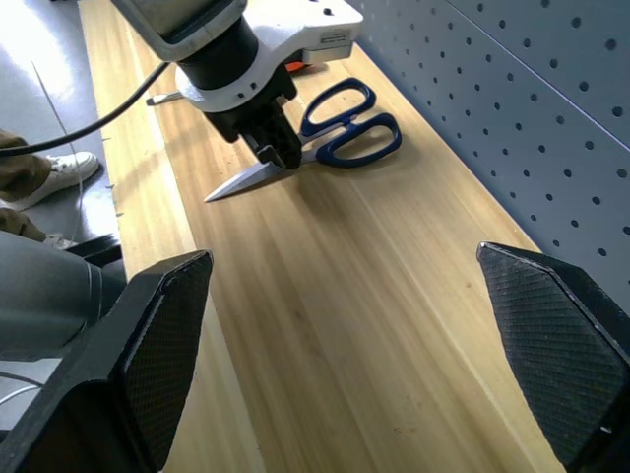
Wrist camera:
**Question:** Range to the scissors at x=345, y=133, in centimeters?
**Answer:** 34.2 centimeters

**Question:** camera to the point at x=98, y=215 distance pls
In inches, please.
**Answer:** 42.6 inches

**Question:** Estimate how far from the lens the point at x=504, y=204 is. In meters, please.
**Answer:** 0.324 meters

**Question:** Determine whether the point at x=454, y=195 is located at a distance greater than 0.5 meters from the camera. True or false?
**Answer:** False

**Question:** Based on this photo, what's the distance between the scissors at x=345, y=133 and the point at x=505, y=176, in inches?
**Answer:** 5.4 inches

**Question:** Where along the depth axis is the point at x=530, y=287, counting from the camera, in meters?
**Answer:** 0.081 meters

